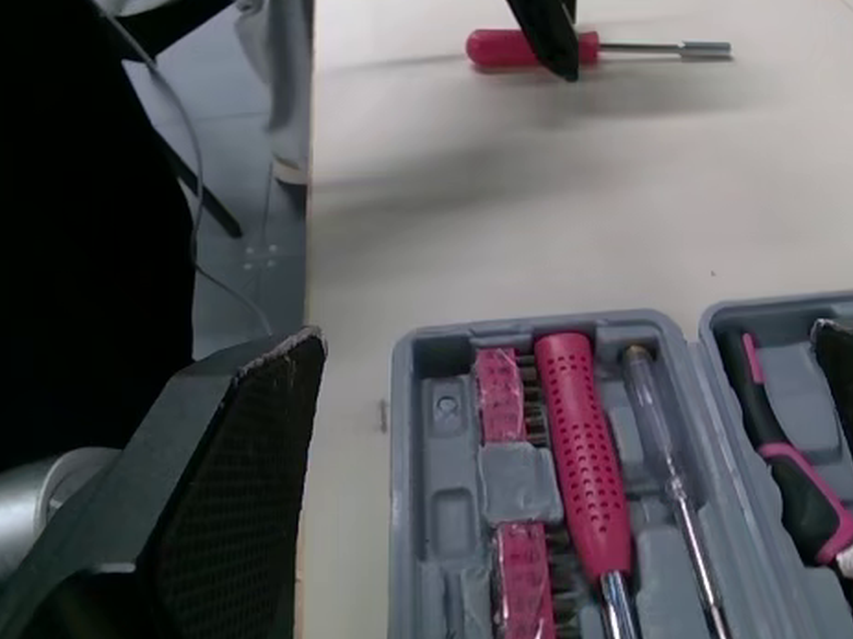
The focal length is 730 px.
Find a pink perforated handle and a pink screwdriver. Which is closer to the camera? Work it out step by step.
Pink perforated handle: pixel (592, 499), depth ≈ 25.3 cm
Pink screwdriver: pixel (494, 48), depth ≈ 46.1 cm
Comparison: 25.3 < 46.1
Closer: pink perforated handle
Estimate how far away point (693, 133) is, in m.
0.418
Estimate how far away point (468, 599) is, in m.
0.235
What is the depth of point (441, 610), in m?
0.235
